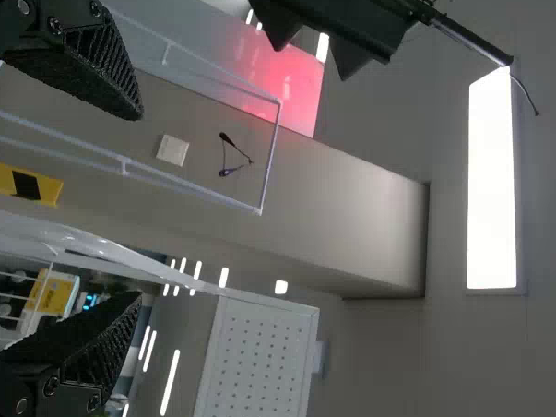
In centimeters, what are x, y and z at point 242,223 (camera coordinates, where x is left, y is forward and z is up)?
(16.3, 170.5, -7.1)

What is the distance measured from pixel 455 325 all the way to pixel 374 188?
0.827m

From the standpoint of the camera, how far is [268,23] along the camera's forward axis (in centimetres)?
146.6

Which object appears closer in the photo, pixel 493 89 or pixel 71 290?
pixel 493 89

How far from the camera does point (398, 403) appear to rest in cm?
198.8

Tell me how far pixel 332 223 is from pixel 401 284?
0.533 m

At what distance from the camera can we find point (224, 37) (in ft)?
6.350

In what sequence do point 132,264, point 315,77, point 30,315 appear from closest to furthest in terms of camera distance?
point 132,264
point 315,77
point 30,315

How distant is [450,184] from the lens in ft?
6.980

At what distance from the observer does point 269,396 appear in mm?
592

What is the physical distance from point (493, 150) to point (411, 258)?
73.2cm

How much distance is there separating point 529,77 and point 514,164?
52.0 cm

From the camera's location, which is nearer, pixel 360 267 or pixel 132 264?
pixel 132 264

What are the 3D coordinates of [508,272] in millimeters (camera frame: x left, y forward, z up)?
(-1057, 1631, -294)

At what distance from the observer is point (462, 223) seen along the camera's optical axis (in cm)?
197.0

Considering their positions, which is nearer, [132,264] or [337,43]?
[132,264]

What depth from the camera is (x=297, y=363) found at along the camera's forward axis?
24.58 inches

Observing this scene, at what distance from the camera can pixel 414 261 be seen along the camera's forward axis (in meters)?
2.067

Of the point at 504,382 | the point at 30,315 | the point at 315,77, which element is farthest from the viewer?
the point at 30,315

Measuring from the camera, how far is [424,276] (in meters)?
2.077

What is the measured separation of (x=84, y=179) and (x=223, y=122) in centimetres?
68.2

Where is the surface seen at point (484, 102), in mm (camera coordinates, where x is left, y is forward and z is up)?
(-1204, 2068, 617)

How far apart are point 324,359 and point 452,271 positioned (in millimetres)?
1258
